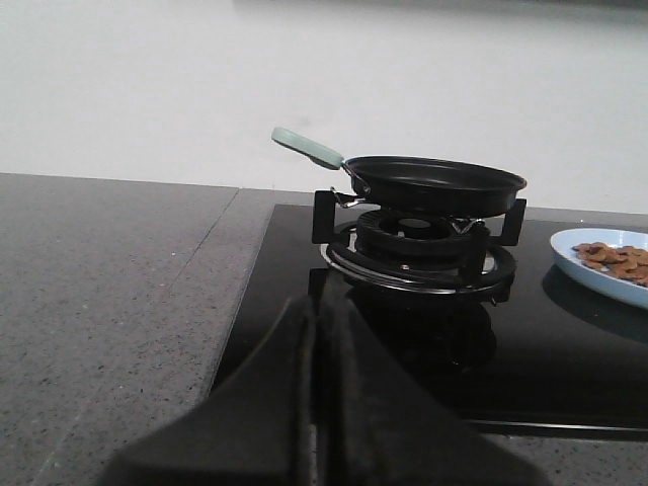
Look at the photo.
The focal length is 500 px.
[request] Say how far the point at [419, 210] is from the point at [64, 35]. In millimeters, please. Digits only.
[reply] 567
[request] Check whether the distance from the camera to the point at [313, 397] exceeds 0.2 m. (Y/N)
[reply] N
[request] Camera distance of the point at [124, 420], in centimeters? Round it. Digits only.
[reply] 25
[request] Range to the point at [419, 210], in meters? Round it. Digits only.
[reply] 0.39
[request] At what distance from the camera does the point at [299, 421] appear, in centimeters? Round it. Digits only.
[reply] 7
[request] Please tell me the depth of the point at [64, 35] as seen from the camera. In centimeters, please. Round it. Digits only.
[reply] 67
